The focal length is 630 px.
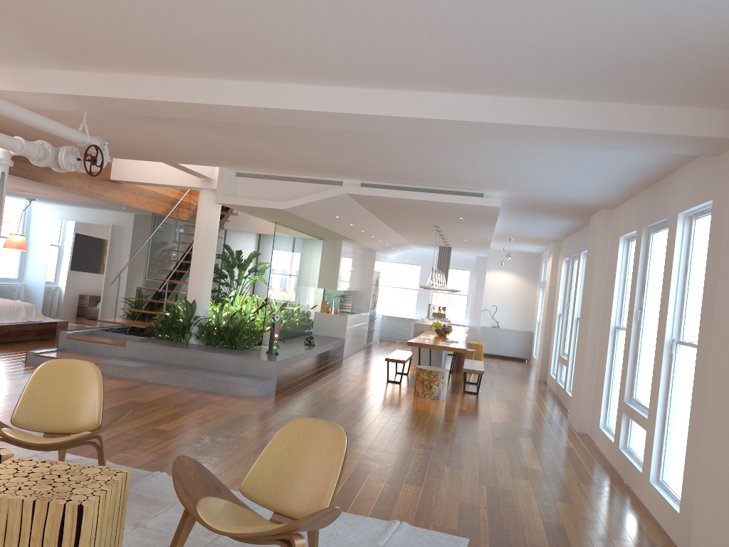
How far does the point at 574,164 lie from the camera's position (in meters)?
5.35

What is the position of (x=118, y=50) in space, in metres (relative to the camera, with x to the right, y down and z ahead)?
(-1.56, -1.42, 4.01)

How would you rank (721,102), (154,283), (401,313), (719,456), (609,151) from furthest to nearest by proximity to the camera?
(401,313) → (154,283) → (609,151) → (721,102) → (719,456)

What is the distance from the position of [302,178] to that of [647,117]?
4575mm

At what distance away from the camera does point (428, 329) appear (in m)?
11.3

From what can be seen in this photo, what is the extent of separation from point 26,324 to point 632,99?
9182 millimetres

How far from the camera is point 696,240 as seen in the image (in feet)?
15.9

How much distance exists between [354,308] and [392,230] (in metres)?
3.59

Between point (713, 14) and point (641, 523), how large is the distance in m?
3.53

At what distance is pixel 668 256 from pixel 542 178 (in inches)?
58.4

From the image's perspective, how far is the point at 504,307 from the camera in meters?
16.2

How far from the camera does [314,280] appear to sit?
12.2 metres

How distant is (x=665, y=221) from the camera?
216 inches

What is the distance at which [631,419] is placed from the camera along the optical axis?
18.7 ft

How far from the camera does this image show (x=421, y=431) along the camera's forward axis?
673 cm

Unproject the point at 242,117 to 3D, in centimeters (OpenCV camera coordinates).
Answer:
(-91, -116, 469)

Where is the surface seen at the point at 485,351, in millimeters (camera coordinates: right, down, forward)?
(3052, 1960, 15872)

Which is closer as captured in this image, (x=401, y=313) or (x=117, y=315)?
(x=117, y=315)

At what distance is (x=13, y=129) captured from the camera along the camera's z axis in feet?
22.1

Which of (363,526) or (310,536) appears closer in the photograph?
(310,536)

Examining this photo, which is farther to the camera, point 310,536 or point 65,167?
point 65,167

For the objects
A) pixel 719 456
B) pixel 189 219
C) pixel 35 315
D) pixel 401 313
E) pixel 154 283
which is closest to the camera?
pixel 719 456

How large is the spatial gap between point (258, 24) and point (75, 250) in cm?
1081
